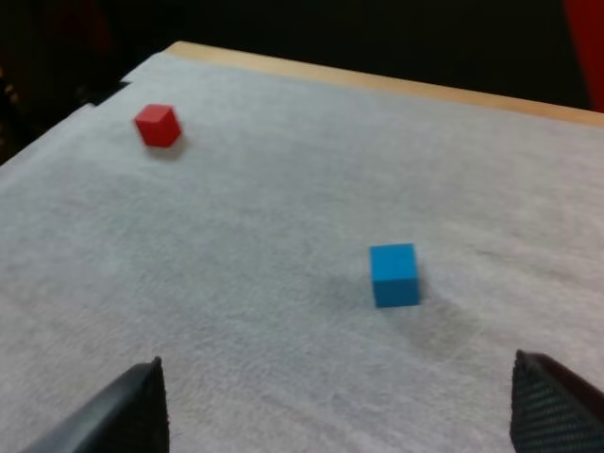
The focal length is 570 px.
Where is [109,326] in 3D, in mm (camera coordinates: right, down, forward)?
(-189, 86, 549)

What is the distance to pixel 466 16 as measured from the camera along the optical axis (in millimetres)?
938

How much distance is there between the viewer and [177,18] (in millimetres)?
1145

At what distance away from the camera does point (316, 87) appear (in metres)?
0.801

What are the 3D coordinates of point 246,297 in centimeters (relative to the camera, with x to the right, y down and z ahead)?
(-5.9, 5.9, 54.8)

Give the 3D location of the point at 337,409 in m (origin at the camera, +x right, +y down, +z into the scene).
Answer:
(0.022, 0.137, 0.453)

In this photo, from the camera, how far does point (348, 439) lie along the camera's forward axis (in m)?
0.435

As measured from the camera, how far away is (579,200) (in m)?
0.573

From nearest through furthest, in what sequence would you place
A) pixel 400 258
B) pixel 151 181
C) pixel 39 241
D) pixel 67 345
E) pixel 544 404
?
pixel 544 404 → pixel 400 258 → pixel 67 345 → pixel 39 241 → pixel 151 181

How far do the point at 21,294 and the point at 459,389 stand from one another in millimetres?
443

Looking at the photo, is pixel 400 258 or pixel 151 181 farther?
pixel 151 181

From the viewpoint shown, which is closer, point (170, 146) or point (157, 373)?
point (157, 373)

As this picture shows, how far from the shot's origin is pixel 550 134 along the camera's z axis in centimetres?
65.1

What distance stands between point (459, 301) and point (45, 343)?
15.13 inches

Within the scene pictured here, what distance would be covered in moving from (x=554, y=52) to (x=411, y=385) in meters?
0.719

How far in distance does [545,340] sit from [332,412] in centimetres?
18.2

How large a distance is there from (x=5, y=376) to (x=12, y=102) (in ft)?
5.317

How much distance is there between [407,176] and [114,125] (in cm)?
42.4

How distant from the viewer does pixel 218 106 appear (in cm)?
80.5

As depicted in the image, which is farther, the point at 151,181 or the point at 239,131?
the point at 239,131

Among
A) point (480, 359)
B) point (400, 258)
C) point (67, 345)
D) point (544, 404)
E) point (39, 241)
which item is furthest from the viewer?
point (39, 241)

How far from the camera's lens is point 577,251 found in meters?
0.529

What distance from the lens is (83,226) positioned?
2.168 ft
